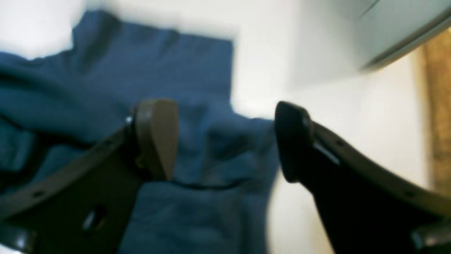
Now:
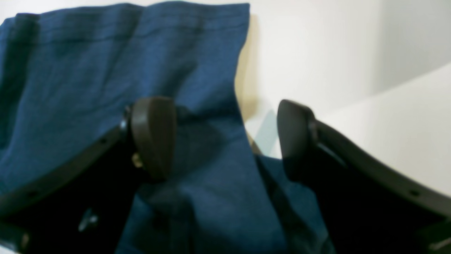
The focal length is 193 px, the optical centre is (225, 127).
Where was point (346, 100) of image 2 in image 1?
[275, 88]
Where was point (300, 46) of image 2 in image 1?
[253, 61]
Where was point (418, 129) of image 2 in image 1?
[309, 107]
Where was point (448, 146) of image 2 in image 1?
[324, 118]
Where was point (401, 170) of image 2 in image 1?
hidden
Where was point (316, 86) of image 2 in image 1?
[261, 79]
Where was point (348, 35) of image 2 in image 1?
[275, 61]
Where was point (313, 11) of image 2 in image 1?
[259, 48]
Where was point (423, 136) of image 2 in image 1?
[312, 111]
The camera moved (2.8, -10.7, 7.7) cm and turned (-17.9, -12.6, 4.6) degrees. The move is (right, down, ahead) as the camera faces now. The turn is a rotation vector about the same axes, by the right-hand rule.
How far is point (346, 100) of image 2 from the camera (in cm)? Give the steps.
In image 1: (275, 88)
Lens distortion: small
With the camera's turn undone = (275, 88) rotated by (17.9, 12.6, -4.6) degrees = (328, 4)
Parallax in y = 4 - 100 = -96 px
Pixels from centre = 4 - 127 = -123 px
Depth = (focal length * move down - pixels from centre * move ahead) / parallax = (193 * (-10.7) - (-123) * 7.7) / (-96) = (-2065.1 - (-947.1)) / (-96) = -1118 / (-96) = 11.6 cm
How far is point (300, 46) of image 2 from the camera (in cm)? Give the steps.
In image 1: (253, 61)
Lens distortion: small
With the camera's turn undone = (253, 61) rotated by (17.9, 12.6, -4.6) degrees = (299, -30)
Parallax in y = -30 - 46 = -76 px
Pixels from centre = -30 - 127 = -157 px
Depth = (focal length * move down - pixels from centre * move ahead) / parallax = (193 * (-10.7) - (-157) * 7.7) / (-76) = (-2065.1 - (-1208.9)) / (-76) = -856.2 / (-76) = 11.3 cm
